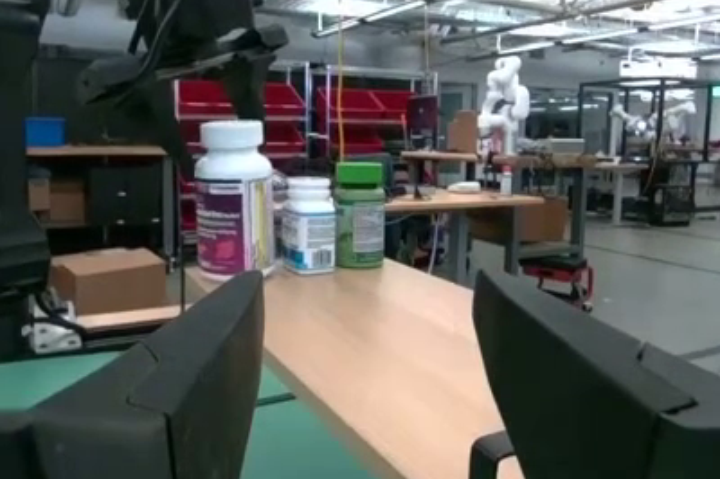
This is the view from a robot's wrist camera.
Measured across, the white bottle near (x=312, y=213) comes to 4.6 cm.
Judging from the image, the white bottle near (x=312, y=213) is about 8.3 cm long.
